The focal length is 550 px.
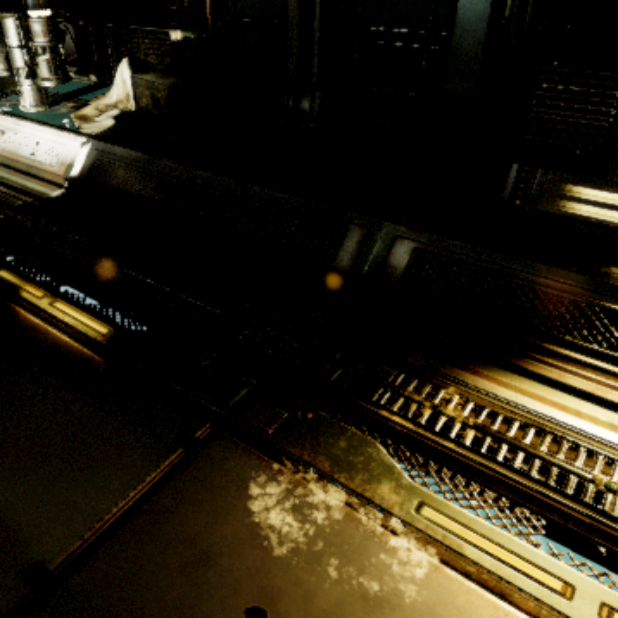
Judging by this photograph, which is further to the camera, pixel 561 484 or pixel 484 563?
pixel 561 484

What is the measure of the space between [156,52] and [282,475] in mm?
6254

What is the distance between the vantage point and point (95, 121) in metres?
6.18

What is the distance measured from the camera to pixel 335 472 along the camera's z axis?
284cm

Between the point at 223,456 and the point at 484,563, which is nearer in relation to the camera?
the point at 484,563

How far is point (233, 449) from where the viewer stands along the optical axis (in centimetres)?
296

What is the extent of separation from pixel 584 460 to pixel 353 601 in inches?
57.2

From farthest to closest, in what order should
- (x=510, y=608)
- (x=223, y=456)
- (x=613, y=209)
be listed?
(x=613, y=209) > (x=223, y=456) > (x=510, y=608)

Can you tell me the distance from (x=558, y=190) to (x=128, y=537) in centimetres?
359

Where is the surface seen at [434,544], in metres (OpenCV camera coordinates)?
(0.53, 1.03, 2.61)

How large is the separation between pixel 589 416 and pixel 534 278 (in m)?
0.92

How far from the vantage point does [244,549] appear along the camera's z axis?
2517 mm

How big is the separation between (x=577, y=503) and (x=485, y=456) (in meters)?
0.42

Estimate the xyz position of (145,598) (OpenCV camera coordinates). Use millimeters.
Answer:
(-695, 1200, 2307)

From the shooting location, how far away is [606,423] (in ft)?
10.7

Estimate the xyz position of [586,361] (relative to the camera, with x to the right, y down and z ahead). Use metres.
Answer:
(1.61, 0.30, 3.57)

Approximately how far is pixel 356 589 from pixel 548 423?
56.6 inches

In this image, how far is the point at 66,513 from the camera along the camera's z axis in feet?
8.48

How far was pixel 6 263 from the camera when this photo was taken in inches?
170

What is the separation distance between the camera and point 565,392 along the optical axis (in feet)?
11.3

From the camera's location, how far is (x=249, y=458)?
292 centimetres

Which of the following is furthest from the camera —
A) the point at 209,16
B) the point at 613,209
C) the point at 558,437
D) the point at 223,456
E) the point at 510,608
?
the point at 209,16
